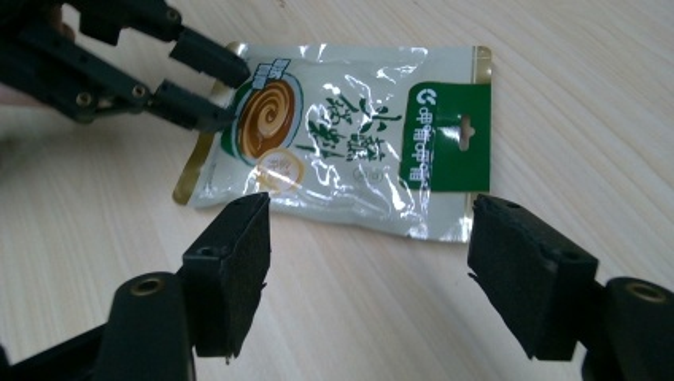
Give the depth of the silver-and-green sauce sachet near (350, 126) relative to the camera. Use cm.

21.5 cm

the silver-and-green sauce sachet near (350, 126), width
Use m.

0.184 m

